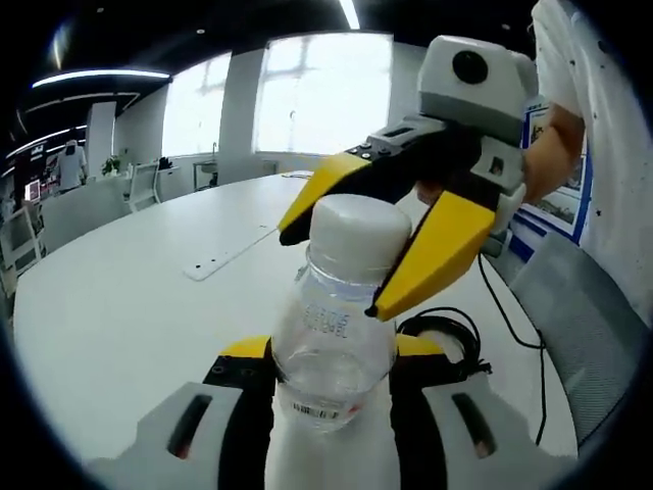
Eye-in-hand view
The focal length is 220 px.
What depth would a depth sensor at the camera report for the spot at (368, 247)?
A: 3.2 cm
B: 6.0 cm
B: 6.0 cm
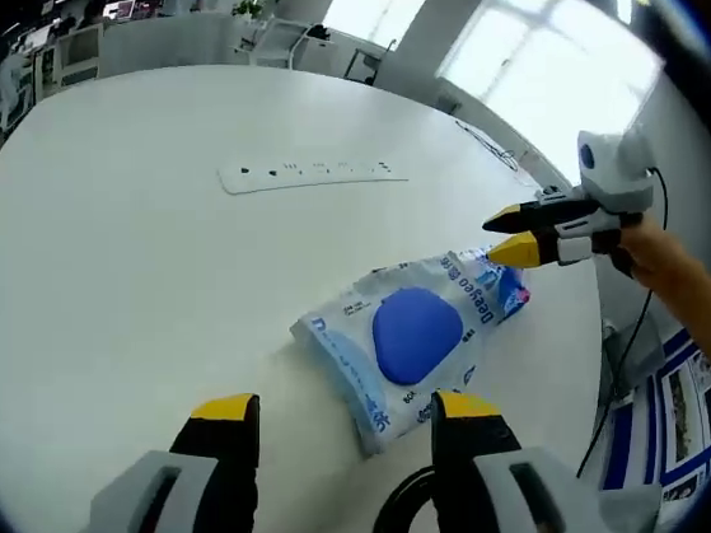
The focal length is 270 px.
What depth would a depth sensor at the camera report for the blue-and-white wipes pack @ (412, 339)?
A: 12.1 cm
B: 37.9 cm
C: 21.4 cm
C: 21.4 cm
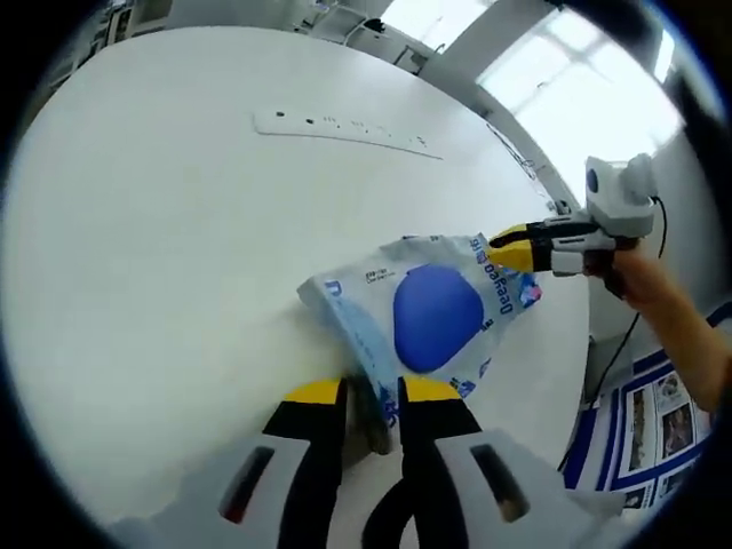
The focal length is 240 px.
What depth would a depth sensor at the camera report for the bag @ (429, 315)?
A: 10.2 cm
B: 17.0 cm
B: 17.0 cm
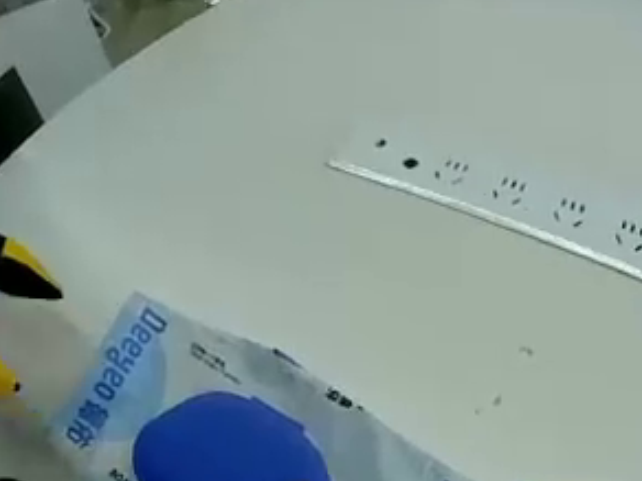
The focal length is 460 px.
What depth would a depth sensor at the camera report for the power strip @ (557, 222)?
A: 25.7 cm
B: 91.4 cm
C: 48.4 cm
A: 25.7 cm
